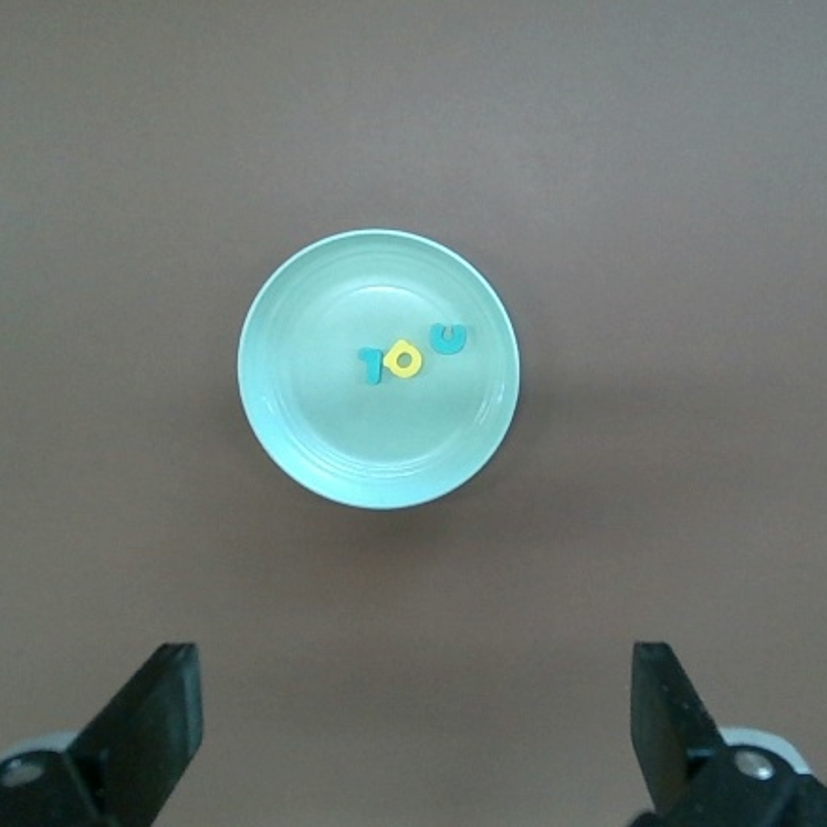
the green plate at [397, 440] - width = 19.6 cm
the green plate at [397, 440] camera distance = 53.9 cm
